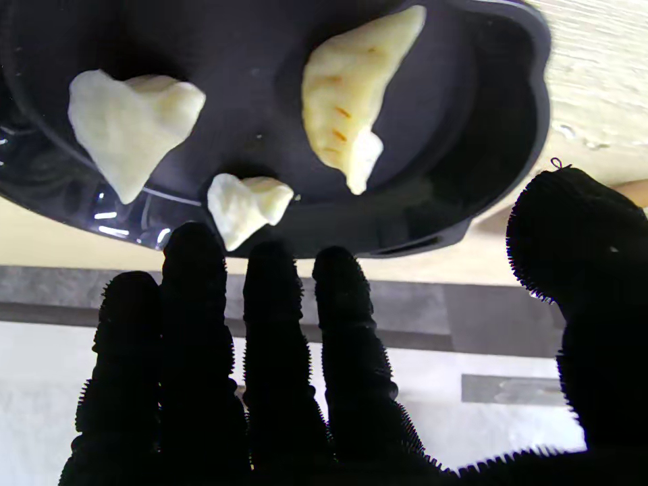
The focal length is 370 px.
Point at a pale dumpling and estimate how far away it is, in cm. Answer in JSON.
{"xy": [355, 63], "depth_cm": 11.8}
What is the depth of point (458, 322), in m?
0.52
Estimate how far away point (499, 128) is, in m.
0.14
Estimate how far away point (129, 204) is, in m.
0.22
